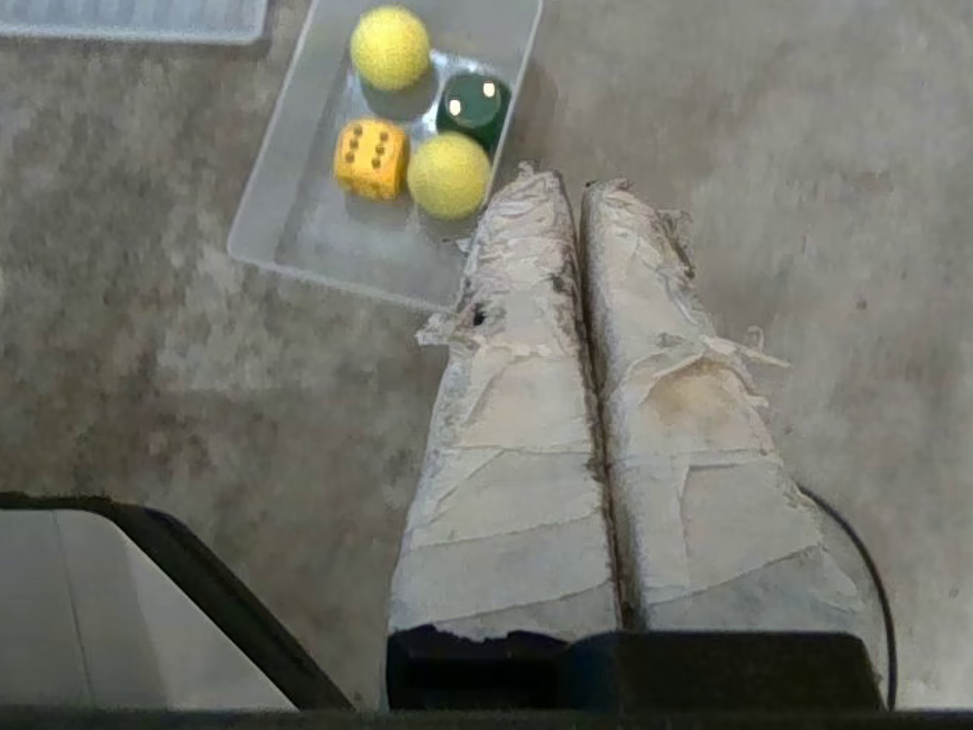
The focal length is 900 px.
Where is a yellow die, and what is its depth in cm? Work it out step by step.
Location: (373, 141)
Opposite edges: (363, 195), (378, 120)
Span in the image = √((378 − 363)² + (195 − 120)²) = 76 px
True span ≈ 6.0 cm
Depth = focal length × true span / span in the image = 900 × 6.0 / 76 = 71.1 cm
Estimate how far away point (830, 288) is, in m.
0.707
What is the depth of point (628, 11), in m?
0.780
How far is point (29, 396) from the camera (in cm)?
71.5
